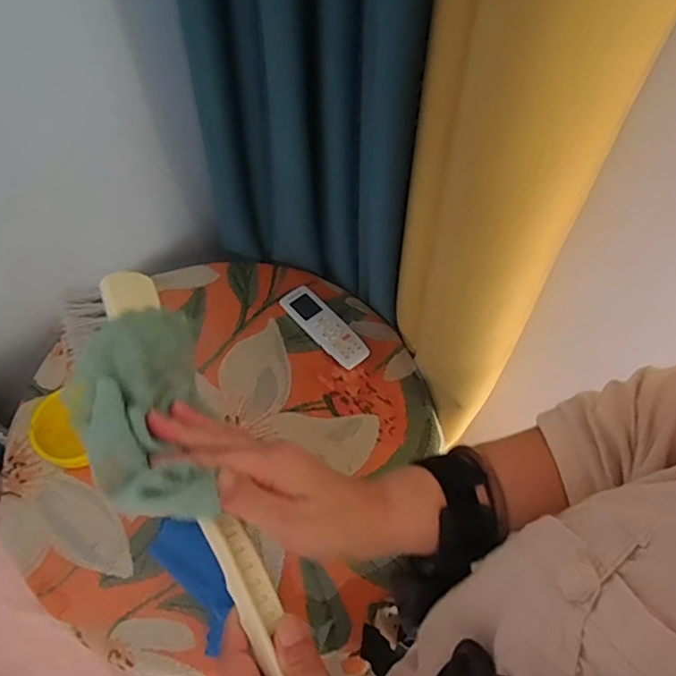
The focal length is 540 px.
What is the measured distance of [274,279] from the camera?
86.9cm

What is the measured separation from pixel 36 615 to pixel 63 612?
68 mm

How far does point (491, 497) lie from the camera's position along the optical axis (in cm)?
33.8

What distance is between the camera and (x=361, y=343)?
78.9 centimetres

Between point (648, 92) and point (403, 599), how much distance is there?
39.9cm

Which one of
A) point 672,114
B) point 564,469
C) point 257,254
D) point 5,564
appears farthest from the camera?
point 257,254

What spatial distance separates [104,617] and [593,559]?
1.913 feet

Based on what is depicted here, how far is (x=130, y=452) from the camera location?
0.973ft

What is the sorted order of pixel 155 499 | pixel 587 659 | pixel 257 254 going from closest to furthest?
pixel 587 659 → pixel 155 499 → pixel 257 254

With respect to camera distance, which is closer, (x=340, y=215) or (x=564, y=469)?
(x=564, y=469)

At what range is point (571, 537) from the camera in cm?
25.8

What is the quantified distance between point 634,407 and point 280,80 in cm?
43.1

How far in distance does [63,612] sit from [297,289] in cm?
51.7

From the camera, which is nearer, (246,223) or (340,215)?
(340,215)

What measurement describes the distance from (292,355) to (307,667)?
0.55 m

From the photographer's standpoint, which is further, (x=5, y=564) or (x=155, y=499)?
(x=5, y=564)

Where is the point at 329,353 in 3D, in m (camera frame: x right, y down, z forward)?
(-0.013, 0.022, 0.787)

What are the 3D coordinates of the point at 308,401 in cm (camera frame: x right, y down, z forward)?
(-4.2, 9.0, 77.0)

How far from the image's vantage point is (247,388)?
76.1cm

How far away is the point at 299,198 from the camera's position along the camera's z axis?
0.69 m

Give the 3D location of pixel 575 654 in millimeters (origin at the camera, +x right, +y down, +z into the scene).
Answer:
(100, 133, 232)

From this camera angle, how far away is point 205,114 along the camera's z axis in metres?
0.62

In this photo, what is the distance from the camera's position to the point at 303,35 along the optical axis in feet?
1.59
